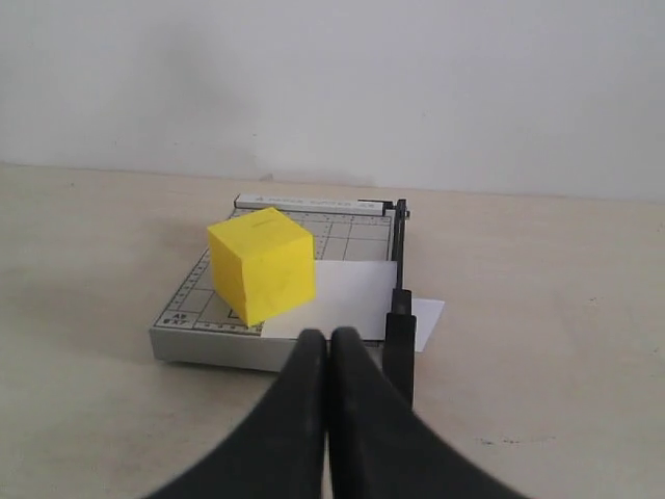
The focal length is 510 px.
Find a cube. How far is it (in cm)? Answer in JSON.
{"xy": [262, 254], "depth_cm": 36.8}
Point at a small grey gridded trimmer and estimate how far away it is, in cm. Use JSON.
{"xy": [197, 327], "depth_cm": 39.1}
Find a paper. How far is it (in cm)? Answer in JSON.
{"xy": [354, 290], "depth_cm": 42.8}
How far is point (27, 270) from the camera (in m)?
0.538
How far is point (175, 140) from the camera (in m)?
0.730
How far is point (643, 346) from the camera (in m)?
0.420
